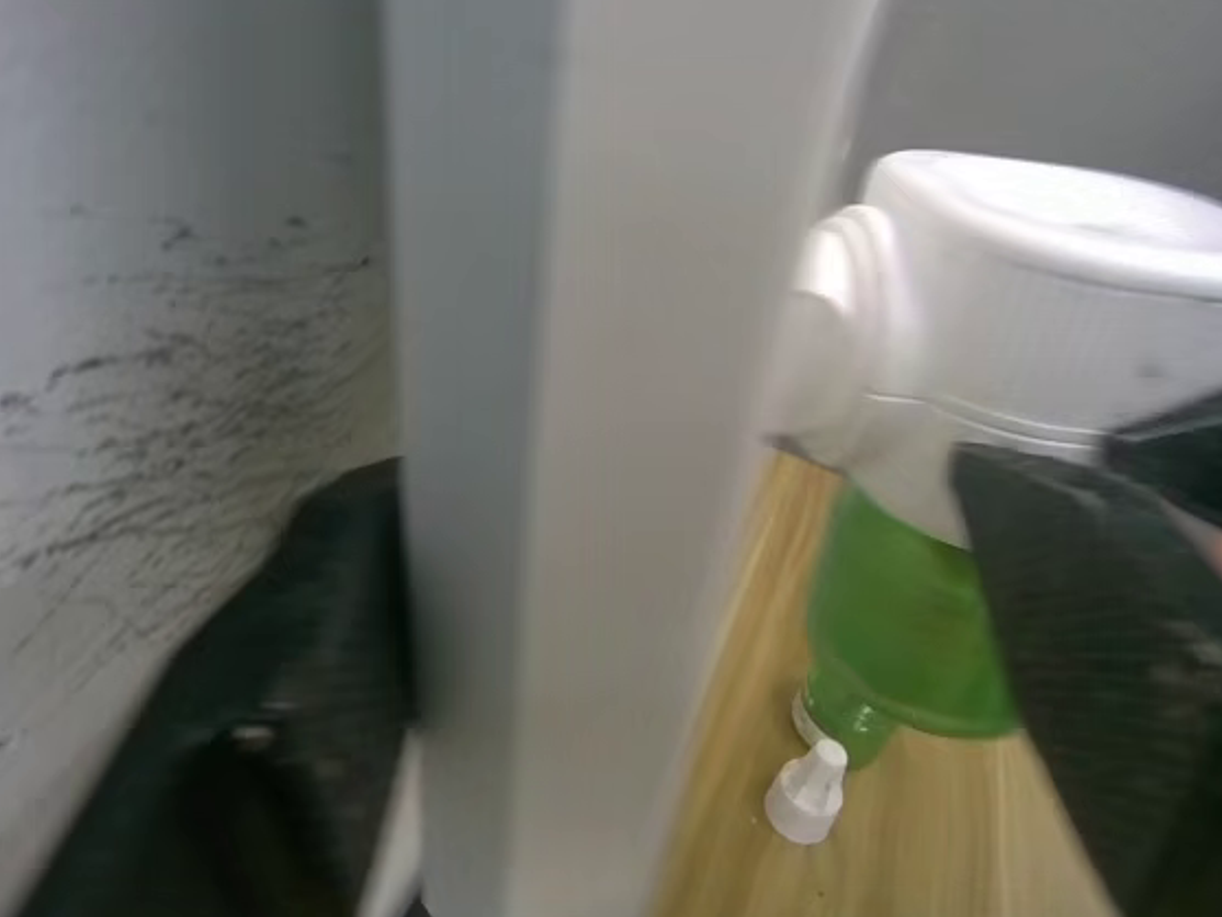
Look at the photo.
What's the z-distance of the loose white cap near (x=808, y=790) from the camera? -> 13.7 inches
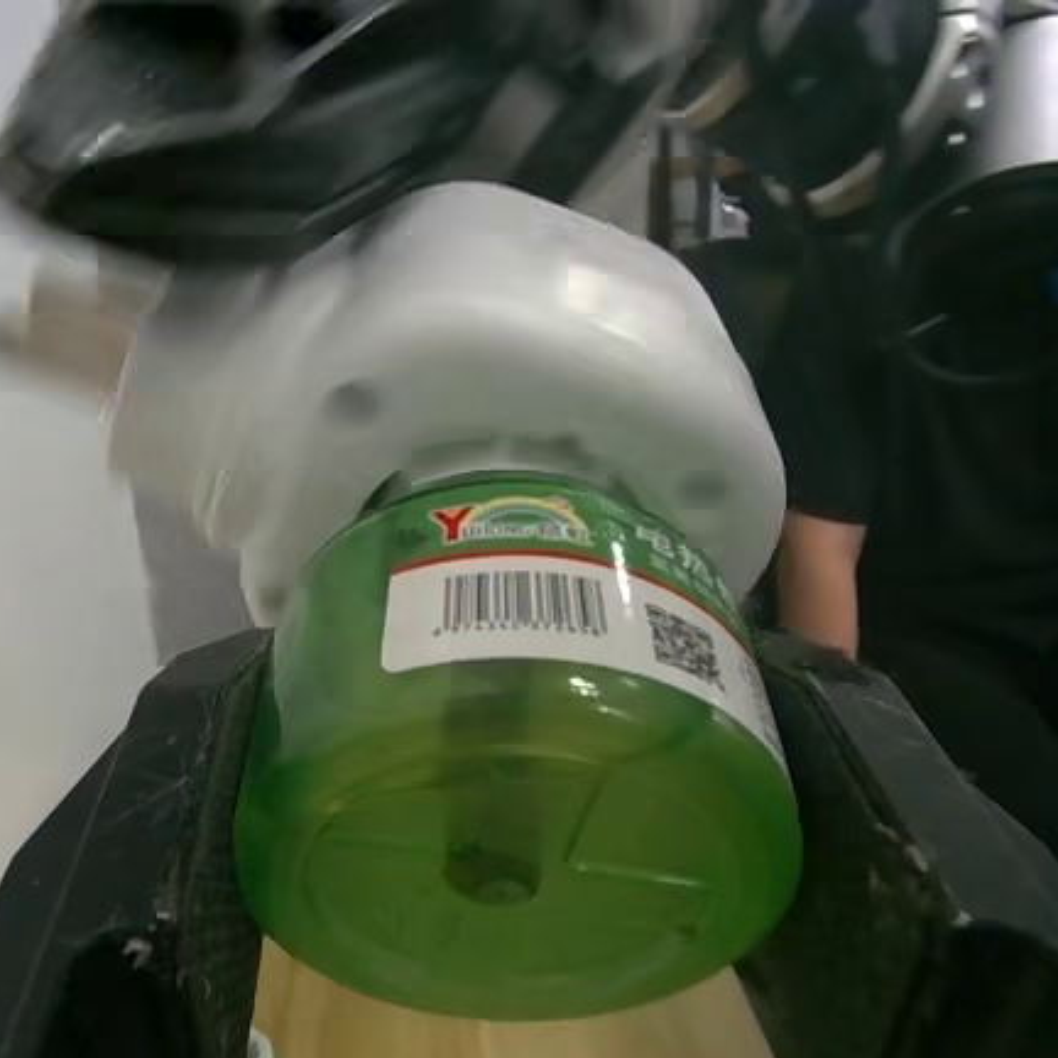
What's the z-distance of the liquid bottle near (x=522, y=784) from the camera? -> 2.5 inches
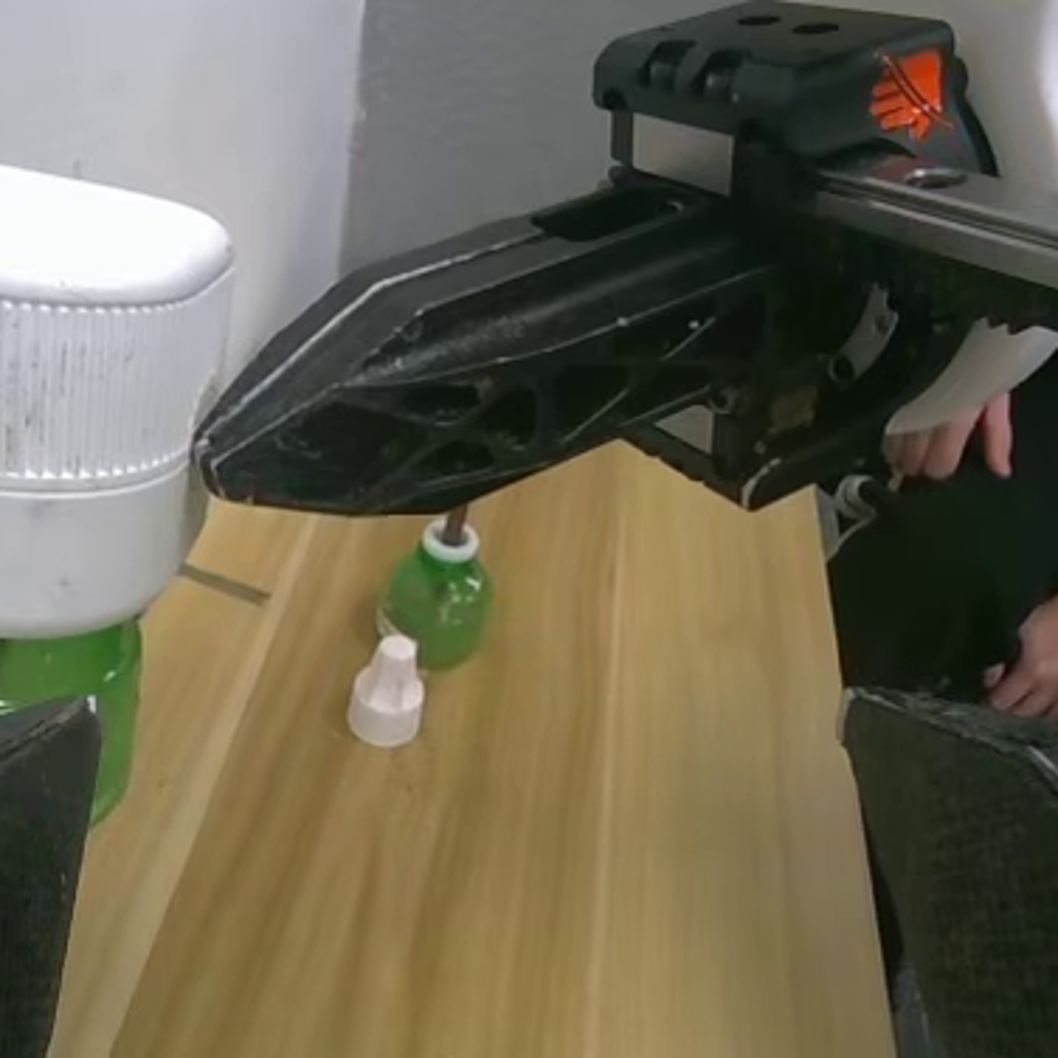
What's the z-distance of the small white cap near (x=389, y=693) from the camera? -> 16.1 inches
